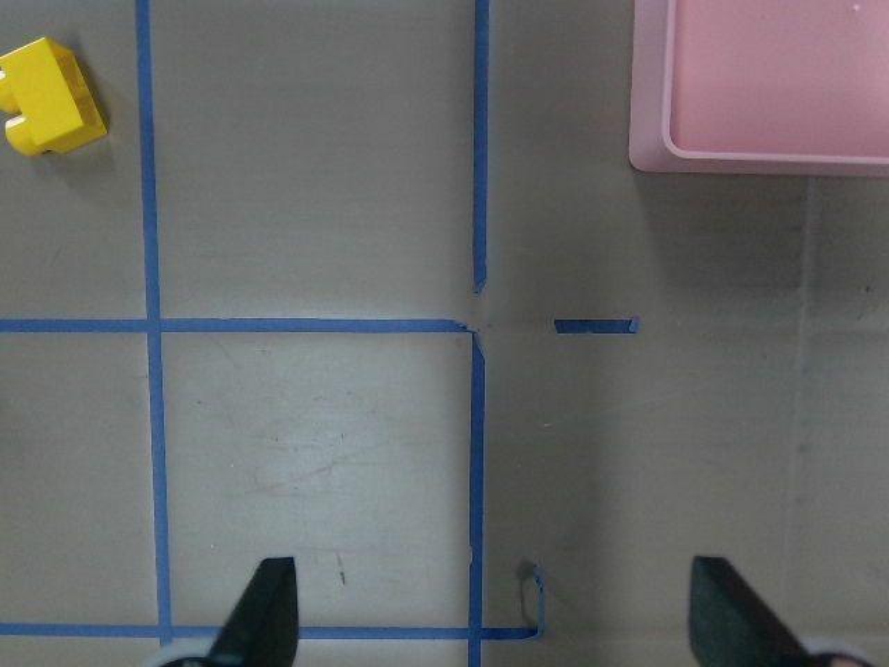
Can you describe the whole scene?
A camera looks down on a grey surface divided by strips of blue tape, some of them broken or peeling. A yellow block lies near the upper left corner and a pink tray or bin is partly in view at the upper right. Two dark gripper fingers reach in from the bottom edge.
the move, not forward, that aims the claw at the yellow block at (49, 93)?
left by 28.2 cm and up by 18.8 cm
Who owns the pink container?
The photo can't tell me that.
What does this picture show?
It shows a grey surface marked with blue tape lines, with a yellow toy block at the upper left, part of a pink container at the upper right, and dark gripper fingers at the bottom.
